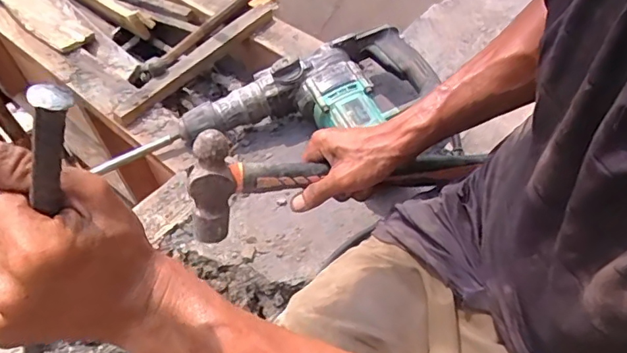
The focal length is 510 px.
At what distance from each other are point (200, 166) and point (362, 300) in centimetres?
19.9

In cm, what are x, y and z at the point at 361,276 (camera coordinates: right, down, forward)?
(4.4, 9.2, 46.6)

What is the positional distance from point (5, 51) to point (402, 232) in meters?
1.13

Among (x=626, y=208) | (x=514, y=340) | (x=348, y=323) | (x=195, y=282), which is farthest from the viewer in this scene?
(x=348, y=323)

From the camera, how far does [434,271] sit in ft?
1.47

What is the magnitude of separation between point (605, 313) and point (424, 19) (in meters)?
0.73

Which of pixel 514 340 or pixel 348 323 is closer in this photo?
pixel 514 340

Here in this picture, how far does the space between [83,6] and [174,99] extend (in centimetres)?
27.2

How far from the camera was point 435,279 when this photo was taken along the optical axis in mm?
445

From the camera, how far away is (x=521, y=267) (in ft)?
1.20

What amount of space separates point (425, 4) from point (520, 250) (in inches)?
42.19

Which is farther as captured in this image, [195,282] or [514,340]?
[514,340]

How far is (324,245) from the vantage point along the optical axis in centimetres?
64.9

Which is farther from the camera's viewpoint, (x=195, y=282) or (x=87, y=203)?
(x=195, y=282)

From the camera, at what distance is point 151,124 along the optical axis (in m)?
0.78

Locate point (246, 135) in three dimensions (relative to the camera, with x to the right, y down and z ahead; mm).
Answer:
(-101, -62, 774)

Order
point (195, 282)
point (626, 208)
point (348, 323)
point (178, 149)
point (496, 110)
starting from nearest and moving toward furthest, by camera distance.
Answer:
point (626, 208)
point (195, 282)
point (348, 323)
point (496, 110)
point (178, 149)

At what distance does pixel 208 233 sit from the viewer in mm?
520

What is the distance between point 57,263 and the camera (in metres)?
0.23

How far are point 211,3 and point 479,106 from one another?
2.153 feet

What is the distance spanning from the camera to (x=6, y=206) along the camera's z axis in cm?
23.3

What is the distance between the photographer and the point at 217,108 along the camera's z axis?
72.5 cm

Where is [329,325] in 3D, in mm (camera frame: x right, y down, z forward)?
(14, 131, 450)
